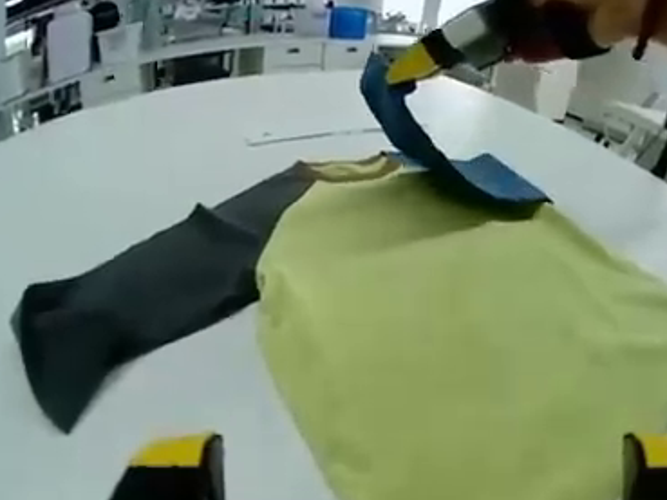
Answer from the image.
[request] Judge whether the thin white strip at (x=304, y=136) lies more than 300 mm away from the camera. Write 1 for yes and 0 for no.
[reply] 1
[request] What is the true 3D distance from point (x=413, y=251) to the thin white strip at (x=304, y=136)?
[reply] The distance is about 327 mm.
[request] Compared with point (x=449, y=490), is point (x=528, y=174) closer to the camera? Write 1 for yes and 0 for no.
[reply] 0
[request] Determine whether point (x=566, y=376) or point (x=396, y=450) is closer to the camera.
[reply] Point (x=396, y=450) is closer to the camera.
[request] Is point (x=284, y=278) nearer the camera than point (x=172, y=334), or is it the reverse?
[reply] Point (x=172, y=334) is closer.
[request] how far is it point (x=449, y=490) to point (x=172, y=334)
[reply] Around 197 mm, point to point.
[request] What is the true 3D distance from point (x=528, y=174) to point (x=396, y=450)?
[reply] roughly 455 mm
[request] Work out how far point (x=566, y=376) is from point (x=284, y=278).
[reply] My estimate is 210 mm.
